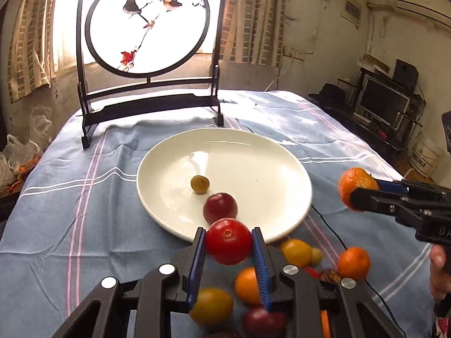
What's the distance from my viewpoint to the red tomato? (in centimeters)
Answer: 10.4
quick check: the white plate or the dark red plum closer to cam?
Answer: dark red plum
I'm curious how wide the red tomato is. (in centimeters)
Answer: 2.7
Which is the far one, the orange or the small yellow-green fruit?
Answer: small yellow-green fruit
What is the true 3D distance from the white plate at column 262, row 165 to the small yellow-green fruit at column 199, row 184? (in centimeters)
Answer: 12.8
